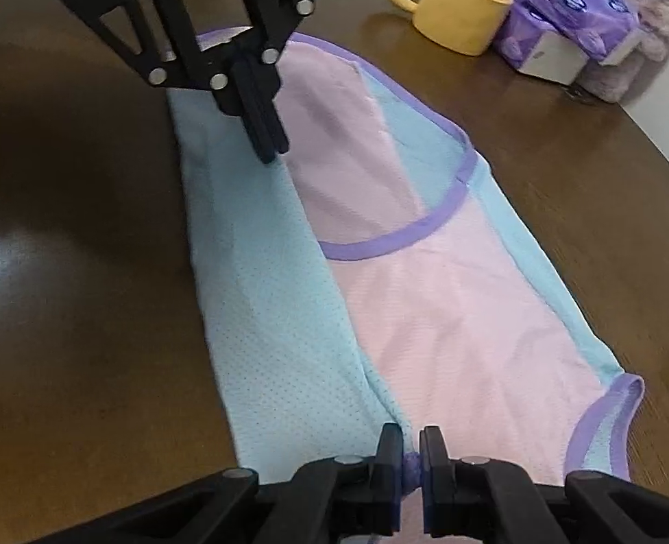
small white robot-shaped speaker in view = no
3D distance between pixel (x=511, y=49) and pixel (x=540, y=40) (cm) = 4
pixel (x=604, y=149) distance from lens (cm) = 51
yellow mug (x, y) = (x=461, y=7)
